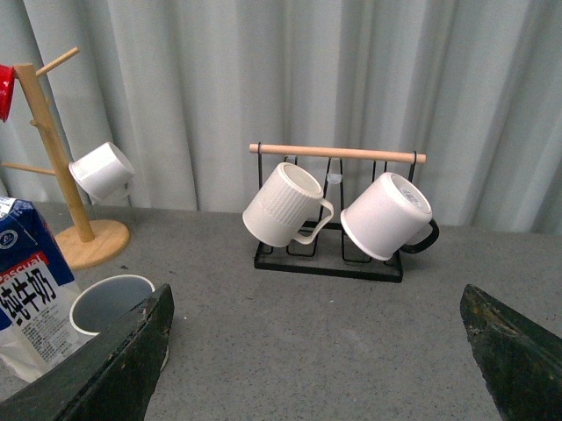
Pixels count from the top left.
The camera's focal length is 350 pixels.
Query: How much distance separates the camera from the curtain @ x=262, y=71? I need it in centimeters. Format: JSON
Result: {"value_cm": 55.3}
Query: i need the depth for the black rack @ x=330, y=254
I need it in centimeters. Format: JSON
Result: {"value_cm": 57.2}
Query: Distance of the spot at x=472, y=338 from the lens? I need it in centimeters. Format: JSON
Result: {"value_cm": 9.4}
